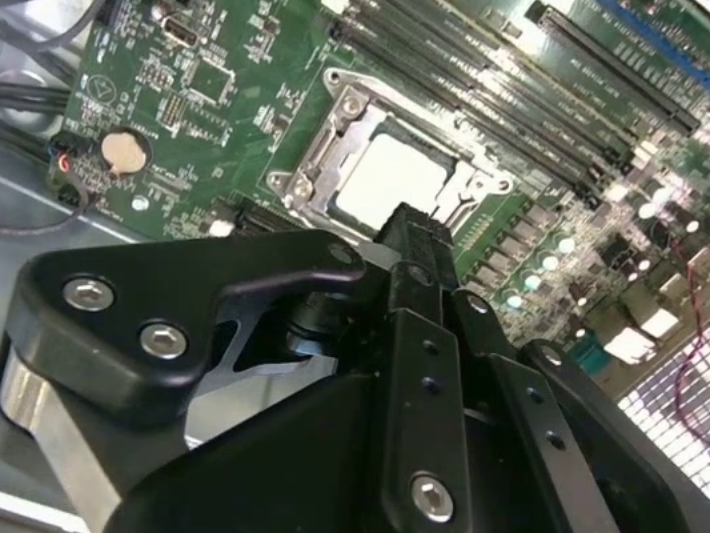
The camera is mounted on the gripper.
the spot at (163,203) depth estimate:
269 mm
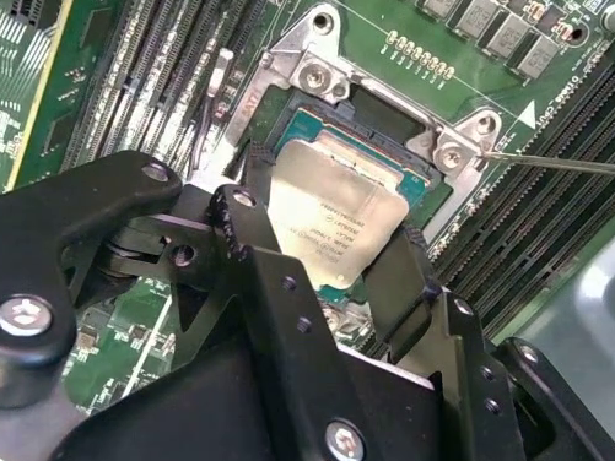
the spot at (463,133) depth estimate:
146 mm
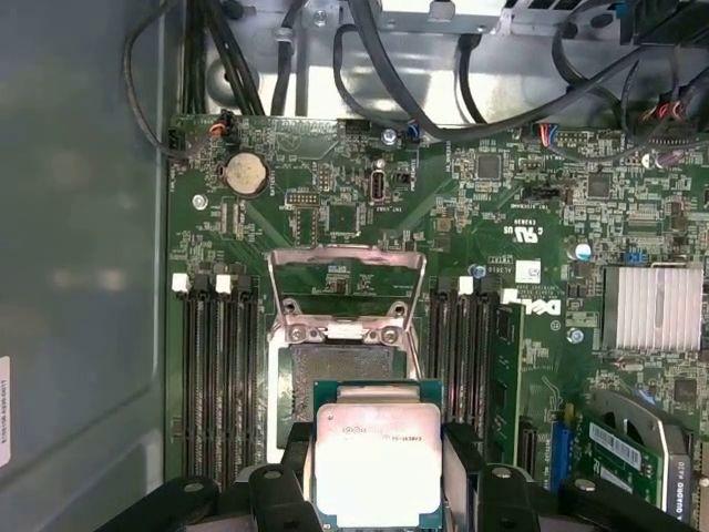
the spot at (92,141) depth estimate:
157 mm
